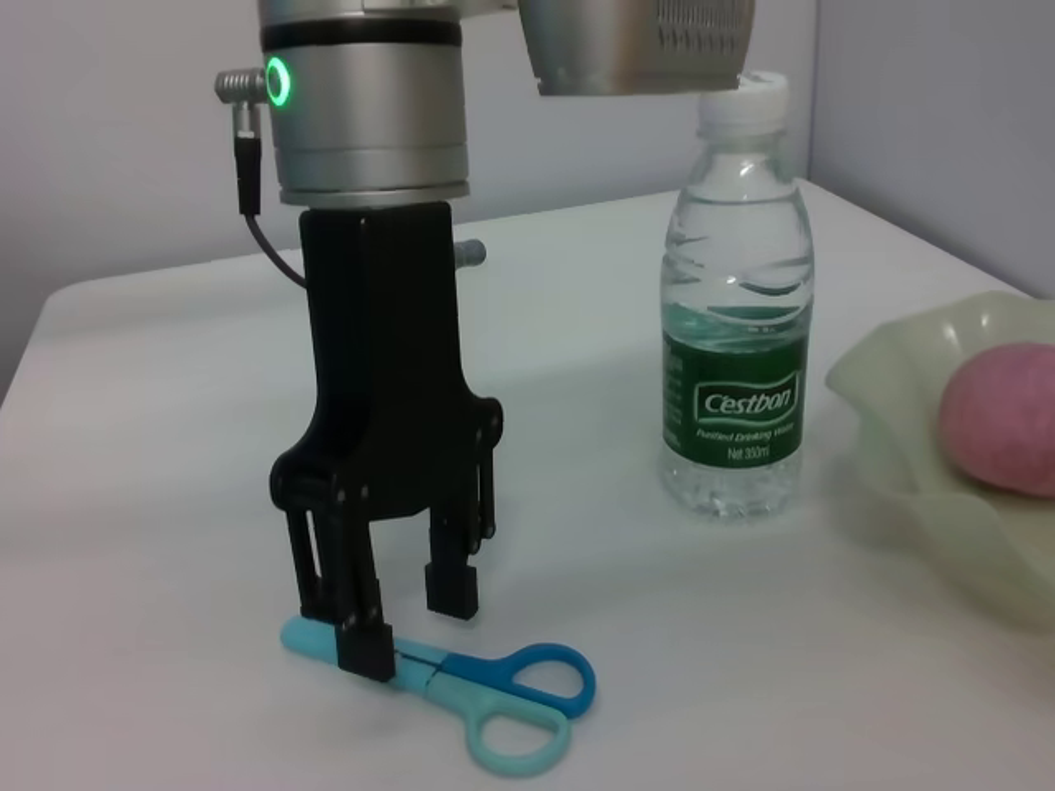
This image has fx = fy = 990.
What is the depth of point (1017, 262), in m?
0.624
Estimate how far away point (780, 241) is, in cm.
37.4
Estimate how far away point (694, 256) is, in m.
0.378
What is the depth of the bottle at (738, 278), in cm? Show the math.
Actual size: about 17.3 cm
Edge pixels: (736, 518), (740, 88)
Apparent size = sqrt((740 - 736)^2 + (518 - 88)^2) = 430 px
Distance from the camera = focal length * actual size / apparent size = 990 * 17.3 / 430 = 39.8 cm
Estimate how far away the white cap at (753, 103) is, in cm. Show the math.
Actual size: about 3.2 cm
Edge pixels: (698, 105), (789, 102)
Apparent size = sqrt((789 - 698)^2 + (105 - 102)^2) = 91 px
Distance from the camera = focal length * actual size / apparent size = 990 * 3.2 / 91 = 34.8 cm
